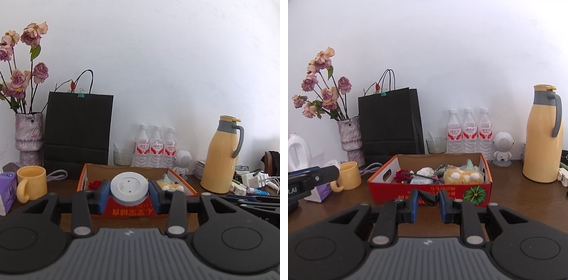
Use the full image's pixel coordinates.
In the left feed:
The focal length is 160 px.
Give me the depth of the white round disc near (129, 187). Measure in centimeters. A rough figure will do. About 14 cm.
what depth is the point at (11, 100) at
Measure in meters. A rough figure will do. About 0.45 m.
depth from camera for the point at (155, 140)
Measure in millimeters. About 681 mm.
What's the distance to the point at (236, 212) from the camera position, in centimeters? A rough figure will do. About 7 cm.
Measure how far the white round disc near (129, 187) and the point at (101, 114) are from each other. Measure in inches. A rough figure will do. About 18 in.
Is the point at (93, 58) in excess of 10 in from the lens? Yes.
